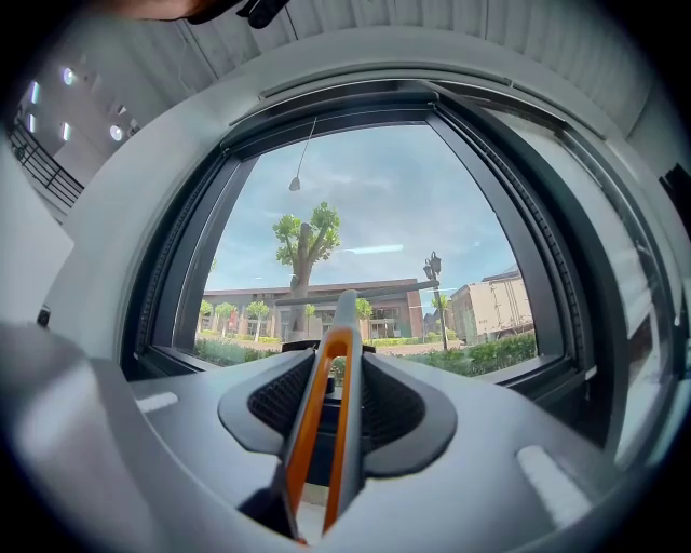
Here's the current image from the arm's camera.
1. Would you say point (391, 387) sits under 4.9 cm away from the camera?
no
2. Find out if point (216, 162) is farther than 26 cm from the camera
yes
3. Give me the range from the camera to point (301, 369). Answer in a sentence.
The distance between the lens and point (301, 369) is 8.5 cm.
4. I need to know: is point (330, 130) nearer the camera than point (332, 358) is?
no
